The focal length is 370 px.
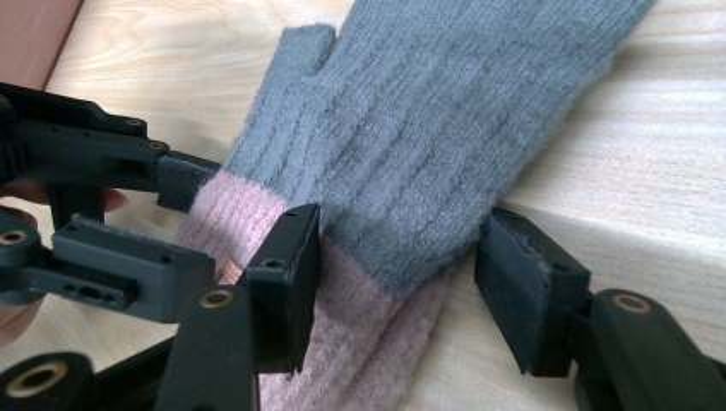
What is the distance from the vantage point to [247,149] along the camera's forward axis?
5.28 inches

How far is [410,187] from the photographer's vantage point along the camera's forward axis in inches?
3.74

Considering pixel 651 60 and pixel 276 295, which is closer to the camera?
pixel 276 295

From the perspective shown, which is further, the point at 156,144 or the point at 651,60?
the point at 156,144

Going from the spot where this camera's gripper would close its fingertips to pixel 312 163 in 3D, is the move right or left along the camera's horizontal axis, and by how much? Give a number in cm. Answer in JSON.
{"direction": "left", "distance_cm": 2.4}

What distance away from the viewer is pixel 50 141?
131mm

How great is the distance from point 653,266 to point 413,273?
57mm

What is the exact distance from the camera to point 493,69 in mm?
94

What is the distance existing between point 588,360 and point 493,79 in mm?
66

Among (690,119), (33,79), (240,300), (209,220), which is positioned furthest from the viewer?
(33,79)

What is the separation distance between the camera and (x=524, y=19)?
98 mm

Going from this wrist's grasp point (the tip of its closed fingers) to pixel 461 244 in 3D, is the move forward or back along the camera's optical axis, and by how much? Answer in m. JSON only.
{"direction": "back", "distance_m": 0.022}

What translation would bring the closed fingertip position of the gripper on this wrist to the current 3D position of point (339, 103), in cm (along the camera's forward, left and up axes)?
(0.2, 1.6, 4.0)

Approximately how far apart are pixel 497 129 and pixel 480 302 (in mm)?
46

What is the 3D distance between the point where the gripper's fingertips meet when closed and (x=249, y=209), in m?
0.05

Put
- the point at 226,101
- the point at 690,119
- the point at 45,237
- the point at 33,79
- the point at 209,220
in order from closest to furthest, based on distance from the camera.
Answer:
1. the point at 690,119
2. the point at 209,220
3. the point at 226,101
4. the point at 45,237
5. the point at 33,79

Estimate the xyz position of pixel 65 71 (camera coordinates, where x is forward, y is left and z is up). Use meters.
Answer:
(0.309, 0.248, 0.114)

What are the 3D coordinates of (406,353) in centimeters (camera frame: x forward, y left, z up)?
(9.5, -1.2, -3.8)

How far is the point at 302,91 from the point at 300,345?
8.5cm

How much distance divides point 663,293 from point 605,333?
0.140 ft

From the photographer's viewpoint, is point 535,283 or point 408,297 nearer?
point 535,283

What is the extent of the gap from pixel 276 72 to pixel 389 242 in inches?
3.45

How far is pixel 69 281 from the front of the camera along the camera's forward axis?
96 mm

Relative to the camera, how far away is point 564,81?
8.5 cm

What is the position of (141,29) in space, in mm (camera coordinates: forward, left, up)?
(258, 154, 124)

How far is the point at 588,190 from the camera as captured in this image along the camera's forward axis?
0.324 ft

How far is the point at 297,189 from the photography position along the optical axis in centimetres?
11.4
